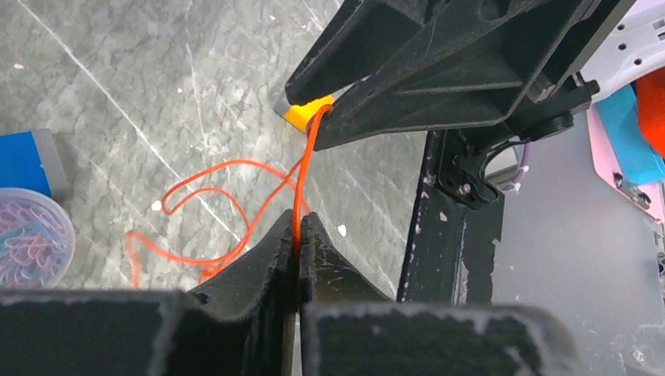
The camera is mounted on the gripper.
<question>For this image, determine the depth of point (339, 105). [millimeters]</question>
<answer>153 millimeters</answer>
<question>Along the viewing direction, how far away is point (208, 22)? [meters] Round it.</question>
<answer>0.38 meters</answer>
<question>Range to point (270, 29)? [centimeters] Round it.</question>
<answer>42 centimeters</answer>
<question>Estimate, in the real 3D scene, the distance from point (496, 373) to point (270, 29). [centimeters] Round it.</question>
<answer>42 centimeters</answer>
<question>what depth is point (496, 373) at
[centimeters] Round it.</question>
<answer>3 centimeters</answer>
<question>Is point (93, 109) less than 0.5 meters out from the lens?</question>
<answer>Yes</answer>
